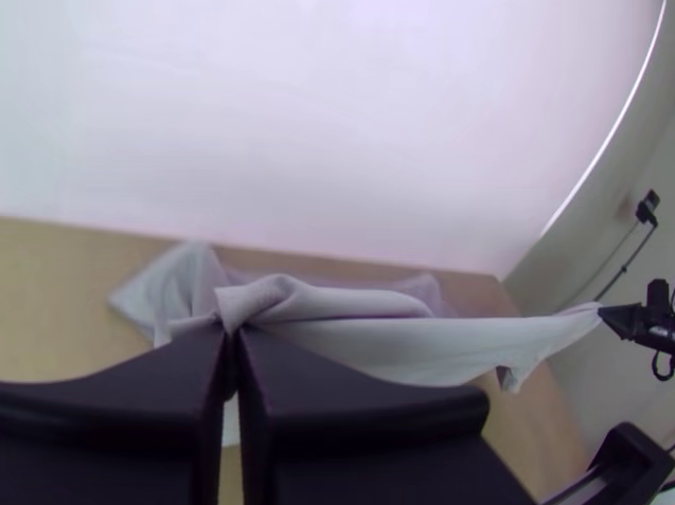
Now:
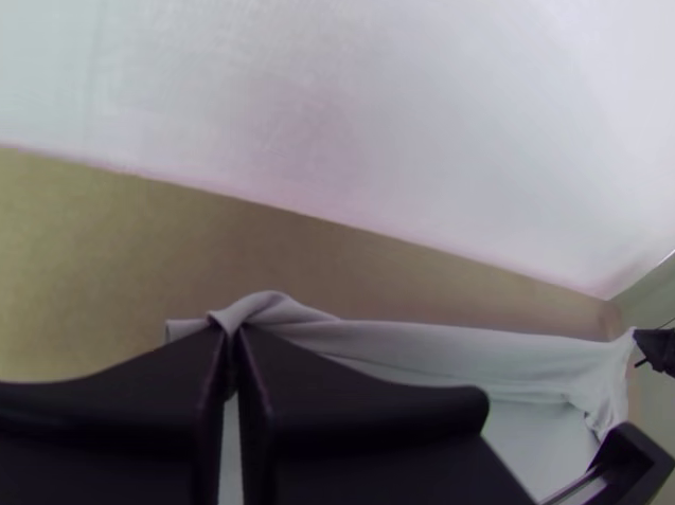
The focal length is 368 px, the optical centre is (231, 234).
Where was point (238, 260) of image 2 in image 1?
[129, 253]
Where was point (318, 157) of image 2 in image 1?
[159, 212]
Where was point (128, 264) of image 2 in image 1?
[90, 255]
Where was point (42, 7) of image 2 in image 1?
[53, 168]
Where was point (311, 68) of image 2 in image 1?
[145, 180]
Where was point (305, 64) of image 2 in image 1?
[143, 179]
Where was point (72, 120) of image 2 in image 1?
[64, 208]
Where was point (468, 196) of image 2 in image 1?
[243, 217]
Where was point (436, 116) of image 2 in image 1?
[203, 186]
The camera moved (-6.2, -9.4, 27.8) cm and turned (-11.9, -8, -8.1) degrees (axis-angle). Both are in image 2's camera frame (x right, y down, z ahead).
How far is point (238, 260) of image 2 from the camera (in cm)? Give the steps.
Match in image 1: (129, 253)
Lens distortion: small
Corrected for the turn = (129, 253) rotated by (11.9, 8, 8.1) degrees = (185, 166)
Shift in y = 166 - 260 = -94 px
Pixels from centre = 166 - 234 = -68 px
Depth = (focal length * move down - pixels from centre * move ahead) / shift = (368 * (-9.4) - (-68) * 27.8) / (-94) = (-3459.2 - (-1890.4)) / (-94) = -1568.8 / (-94) = 16.7 cm
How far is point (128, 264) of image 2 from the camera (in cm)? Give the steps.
Match in image 1: (90, 255)
Lens distortion: too large to triangulate
Depth: about 14.4 cm
